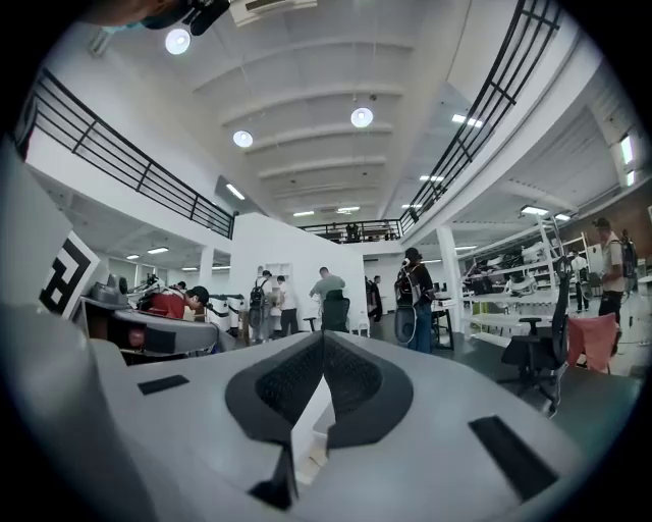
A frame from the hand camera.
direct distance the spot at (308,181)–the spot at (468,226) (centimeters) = 610
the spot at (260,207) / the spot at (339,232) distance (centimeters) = 366
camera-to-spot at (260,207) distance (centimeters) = 627
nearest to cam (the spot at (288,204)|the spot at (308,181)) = spot at (308,181)
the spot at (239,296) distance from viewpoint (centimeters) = 371
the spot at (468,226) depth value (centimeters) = 314
